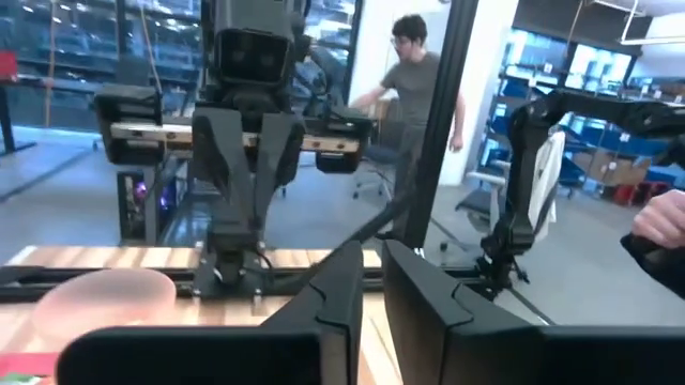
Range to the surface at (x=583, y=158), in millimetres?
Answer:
4938 mm
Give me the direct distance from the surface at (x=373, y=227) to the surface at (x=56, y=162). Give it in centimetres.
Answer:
430.1 cm
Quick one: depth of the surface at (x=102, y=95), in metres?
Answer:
0.206 m
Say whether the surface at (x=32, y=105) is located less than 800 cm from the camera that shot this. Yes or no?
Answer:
yes
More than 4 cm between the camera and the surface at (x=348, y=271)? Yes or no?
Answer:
yes
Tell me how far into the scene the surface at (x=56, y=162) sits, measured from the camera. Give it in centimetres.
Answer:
362.4 cm
